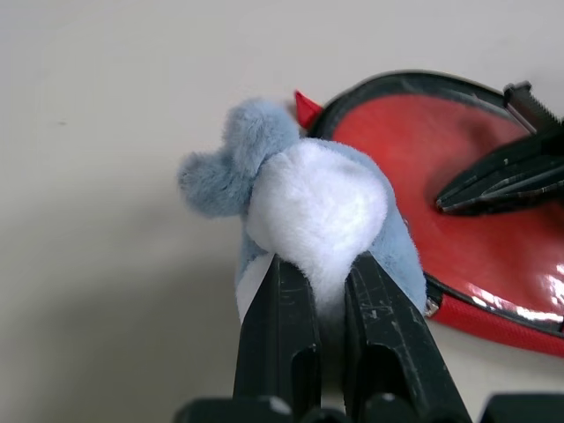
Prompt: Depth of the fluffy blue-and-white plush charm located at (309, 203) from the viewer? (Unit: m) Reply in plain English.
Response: The distance from the camera to the fluffy blue-and-white plush charm located at (309, 203) is 0.075 meters.

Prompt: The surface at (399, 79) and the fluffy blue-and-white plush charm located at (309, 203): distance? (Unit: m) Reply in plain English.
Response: Between the surface at (399, 79) and the fluffy blue-and-white plush charm located at (309, 203), the distance is 0.198 meters.

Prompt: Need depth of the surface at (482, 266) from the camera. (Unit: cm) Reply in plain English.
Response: The camera is separated from the surface at (482, 266) by 16.4 centimeters.

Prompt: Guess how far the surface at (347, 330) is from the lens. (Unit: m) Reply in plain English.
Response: The estimated depth of the surface at (347, 330) from the camera is 0.068 meters.

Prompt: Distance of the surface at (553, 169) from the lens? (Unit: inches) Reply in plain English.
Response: Along the camera's viewing axis, the surface at (553, 169) is 6.3 inches out.

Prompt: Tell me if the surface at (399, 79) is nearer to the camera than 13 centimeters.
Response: No.

